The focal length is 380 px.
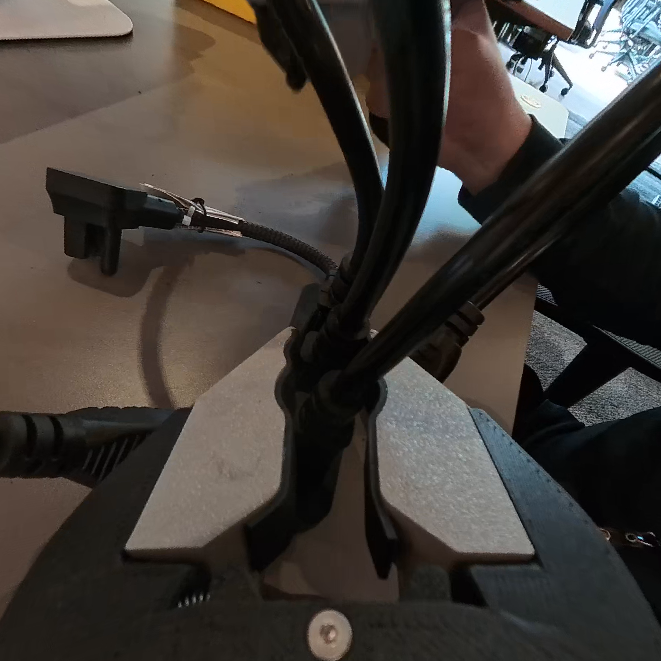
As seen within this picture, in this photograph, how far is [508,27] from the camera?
5.230 ft

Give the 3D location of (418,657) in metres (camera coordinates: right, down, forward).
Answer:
(0.011, 0.041, 0.043)

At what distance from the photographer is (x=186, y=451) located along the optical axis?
0.08 m

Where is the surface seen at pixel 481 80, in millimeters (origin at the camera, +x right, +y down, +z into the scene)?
(98, -157, 265)

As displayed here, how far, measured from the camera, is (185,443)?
8.2 cm

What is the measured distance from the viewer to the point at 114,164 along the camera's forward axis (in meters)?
0.25

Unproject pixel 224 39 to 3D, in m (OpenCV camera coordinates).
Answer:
(-0.104, -0.279, 0.408)

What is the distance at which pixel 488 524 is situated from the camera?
0.211 feet

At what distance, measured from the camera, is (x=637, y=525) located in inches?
9.65

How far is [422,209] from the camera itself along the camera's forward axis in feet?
0.25

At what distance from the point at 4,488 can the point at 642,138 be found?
7.69 inches

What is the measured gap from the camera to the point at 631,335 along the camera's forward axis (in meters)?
0.37

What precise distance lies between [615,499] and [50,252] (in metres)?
0.39

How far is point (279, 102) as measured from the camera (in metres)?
0.37
